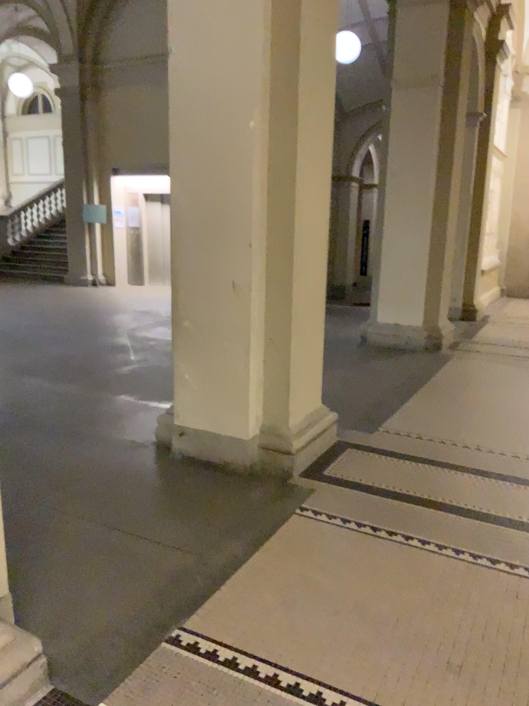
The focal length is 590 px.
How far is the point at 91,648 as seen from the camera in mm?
2104

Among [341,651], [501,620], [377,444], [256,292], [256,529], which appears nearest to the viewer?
[341,651]

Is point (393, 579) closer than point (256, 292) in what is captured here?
Yes

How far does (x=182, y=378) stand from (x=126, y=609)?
5.56ft

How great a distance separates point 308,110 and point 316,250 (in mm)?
813

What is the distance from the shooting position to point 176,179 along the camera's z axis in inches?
137

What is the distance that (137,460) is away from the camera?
3785 mm

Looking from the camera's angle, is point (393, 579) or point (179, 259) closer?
point (393, 579)

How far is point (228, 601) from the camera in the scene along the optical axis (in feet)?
7.79

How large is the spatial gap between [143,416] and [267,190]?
209cm

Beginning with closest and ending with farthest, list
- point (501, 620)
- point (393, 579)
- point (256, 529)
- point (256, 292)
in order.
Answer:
1. point (501, 620)
2. point (393, 579)
3. point (256, 529)
4. point (256, 292)

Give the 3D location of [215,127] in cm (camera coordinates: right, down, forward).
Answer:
(-28, -125, 330)

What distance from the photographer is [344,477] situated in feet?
11.8

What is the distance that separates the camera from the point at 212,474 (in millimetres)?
3635

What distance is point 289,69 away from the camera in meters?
3.34

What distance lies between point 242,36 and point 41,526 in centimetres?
278

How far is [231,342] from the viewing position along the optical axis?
11.6ft

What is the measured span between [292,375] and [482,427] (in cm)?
159

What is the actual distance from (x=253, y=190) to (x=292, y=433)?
59.8 inches

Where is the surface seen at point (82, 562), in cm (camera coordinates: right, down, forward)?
(-82, 95, 265)

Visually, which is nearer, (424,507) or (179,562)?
(179,562)

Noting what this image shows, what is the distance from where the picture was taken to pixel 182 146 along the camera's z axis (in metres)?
3.42

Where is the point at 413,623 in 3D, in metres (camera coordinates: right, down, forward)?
(0.57, 1.04, 2.26)
